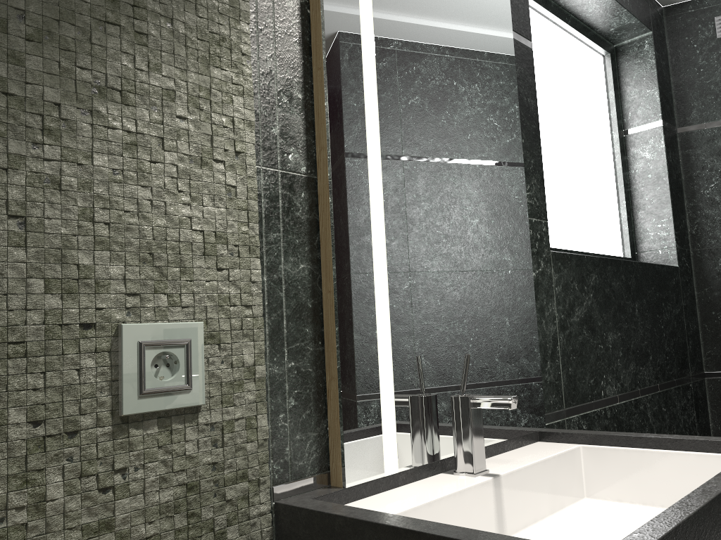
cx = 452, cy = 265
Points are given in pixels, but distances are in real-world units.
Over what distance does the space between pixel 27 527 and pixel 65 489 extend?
6 cm

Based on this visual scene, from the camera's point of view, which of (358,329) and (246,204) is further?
(358,329)

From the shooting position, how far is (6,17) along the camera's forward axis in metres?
0.82

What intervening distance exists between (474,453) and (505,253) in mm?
536

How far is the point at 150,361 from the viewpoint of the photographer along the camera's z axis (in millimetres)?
895

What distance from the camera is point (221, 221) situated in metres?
1.02

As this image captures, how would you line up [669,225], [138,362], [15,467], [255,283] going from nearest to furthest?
[15,467] → [138,362] → [255,283] → [669,225]

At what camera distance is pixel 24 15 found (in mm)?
839

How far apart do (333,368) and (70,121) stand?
571mm

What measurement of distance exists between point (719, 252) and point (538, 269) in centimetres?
136

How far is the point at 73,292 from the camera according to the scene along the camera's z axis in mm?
839

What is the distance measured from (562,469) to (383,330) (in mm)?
558

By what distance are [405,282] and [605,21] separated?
6.27 feet

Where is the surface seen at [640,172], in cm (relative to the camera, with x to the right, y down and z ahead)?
(85, -42, 278)

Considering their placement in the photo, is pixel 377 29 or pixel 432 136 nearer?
pixel 377 29

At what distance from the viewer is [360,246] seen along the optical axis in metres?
1.19

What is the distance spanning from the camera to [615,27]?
2.71 metres

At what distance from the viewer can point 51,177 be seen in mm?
838

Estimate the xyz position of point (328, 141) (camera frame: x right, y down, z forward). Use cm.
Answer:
(-24, -24, 117)

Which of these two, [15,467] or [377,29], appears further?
[377,29]

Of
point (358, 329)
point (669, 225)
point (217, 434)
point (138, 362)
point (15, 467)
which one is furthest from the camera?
point (669, 225)

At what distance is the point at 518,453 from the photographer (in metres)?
1.45

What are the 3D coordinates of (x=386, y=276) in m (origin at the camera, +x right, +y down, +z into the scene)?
(-0.13, 0.02, 1.24)
